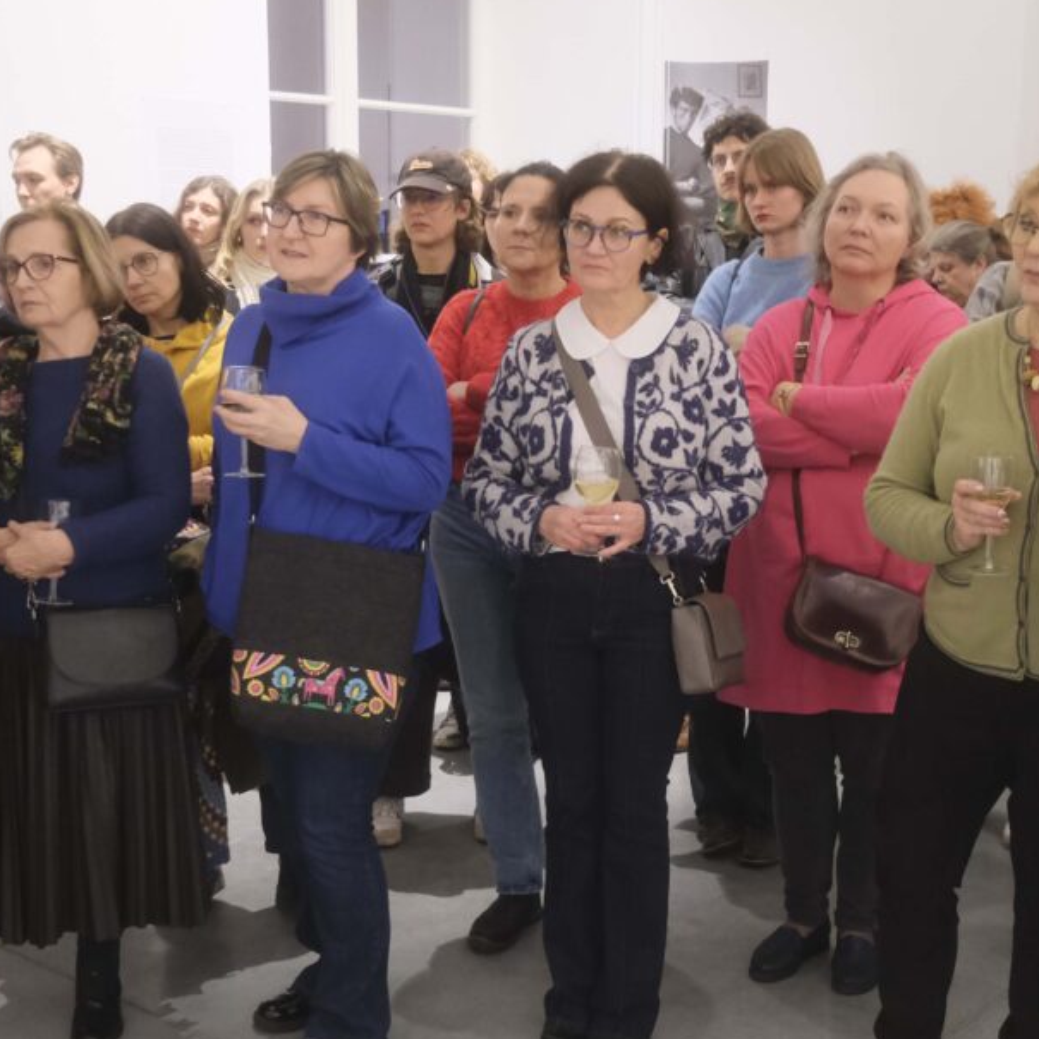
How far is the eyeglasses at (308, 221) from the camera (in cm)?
300.8
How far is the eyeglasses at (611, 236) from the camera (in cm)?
302.2
